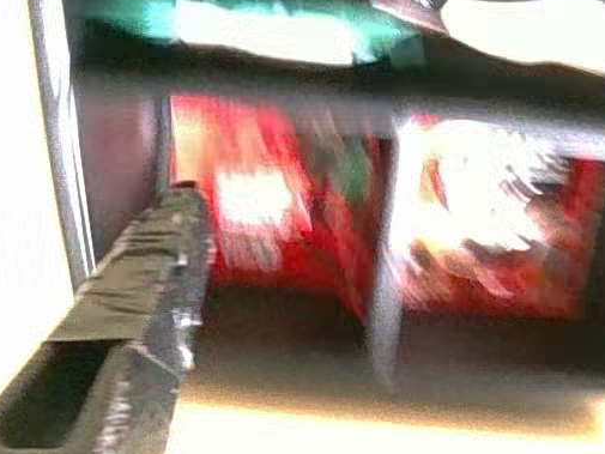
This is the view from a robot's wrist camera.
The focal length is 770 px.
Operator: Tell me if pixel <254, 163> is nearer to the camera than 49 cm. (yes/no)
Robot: Yes
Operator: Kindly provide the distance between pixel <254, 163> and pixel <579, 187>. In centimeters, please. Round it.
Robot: Approximately 10 cm.
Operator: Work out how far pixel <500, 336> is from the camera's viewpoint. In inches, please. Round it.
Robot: Depth: 10 in.
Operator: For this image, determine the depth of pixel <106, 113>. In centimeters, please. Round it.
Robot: Roughly 20 cm from the viewpoint.
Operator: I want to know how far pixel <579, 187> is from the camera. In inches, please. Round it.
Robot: Depth: 9 in.
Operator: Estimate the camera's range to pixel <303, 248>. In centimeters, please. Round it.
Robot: It's 26 cm away.
